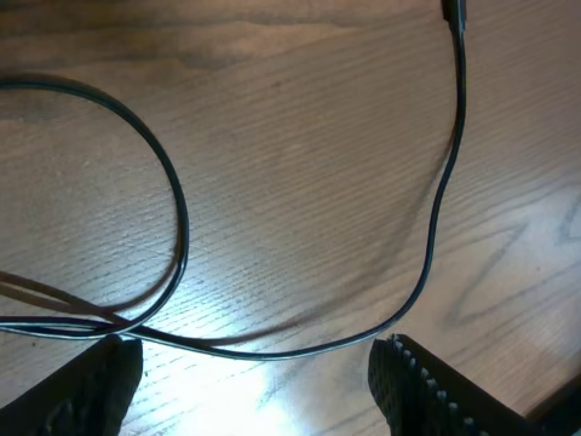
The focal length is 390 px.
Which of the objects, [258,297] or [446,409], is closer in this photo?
[446,409]

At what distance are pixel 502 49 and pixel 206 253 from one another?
10.09 inches

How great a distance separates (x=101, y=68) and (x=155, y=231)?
0.084m

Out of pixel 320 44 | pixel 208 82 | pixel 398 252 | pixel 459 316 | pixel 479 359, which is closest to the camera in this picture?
pixel 208 82

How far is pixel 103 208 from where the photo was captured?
0.190 metres

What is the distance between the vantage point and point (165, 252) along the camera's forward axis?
208mm

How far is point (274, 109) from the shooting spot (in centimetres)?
22.2

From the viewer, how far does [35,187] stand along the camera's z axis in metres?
0.174

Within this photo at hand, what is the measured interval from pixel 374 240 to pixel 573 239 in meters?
0.224

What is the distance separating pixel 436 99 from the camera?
0.274 m

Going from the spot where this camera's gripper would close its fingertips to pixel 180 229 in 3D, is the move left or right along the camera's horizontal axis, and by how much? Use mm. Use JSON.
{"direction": "left", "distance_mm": 51}

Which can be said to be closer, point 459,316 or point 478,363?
point 459,316

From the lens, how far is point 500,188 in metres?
0.319

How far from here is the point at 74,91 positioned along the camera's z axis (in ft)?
0.573

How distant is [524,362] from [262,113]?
1.105 ft

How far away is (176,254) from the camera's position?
0.691ft

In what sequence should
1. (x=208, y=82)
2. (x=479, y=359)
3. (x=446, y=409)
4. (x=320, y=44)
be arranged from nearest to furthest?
(x=446, y=409)
(x=208, y=82)
(x=320, y=44)
(x=479, y=359)

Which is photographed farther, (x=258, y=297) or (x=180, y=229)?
(x=258, y=297)

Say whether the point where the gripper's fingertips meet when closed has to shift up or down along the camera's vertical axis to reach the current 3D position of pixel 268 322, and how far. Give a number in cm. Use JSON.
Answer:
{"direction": "down", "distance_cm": 3.1}

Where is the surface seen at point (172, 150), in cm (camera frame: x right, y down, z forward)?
(-6.2, -3.5, 20.0)

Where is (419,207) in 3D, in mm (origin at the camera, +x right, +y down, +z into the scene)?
(90, -7, 285)

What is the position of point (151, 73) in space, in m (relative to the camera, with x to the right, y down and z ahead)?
(-0.069, -0.072, 0.189)

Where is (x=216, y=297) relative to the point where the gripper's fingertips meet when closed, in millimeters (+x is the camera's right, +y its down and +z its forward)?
(-35, 12, 131)

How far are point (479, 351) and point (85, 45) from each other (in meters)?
0.361

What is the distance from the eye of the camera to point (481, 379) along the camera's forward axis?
13.82 inches

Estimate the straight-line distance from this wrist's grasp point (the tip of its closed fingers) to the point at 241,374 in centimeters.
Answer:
16.3

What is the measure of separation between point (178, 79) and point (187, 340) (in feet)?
0.472
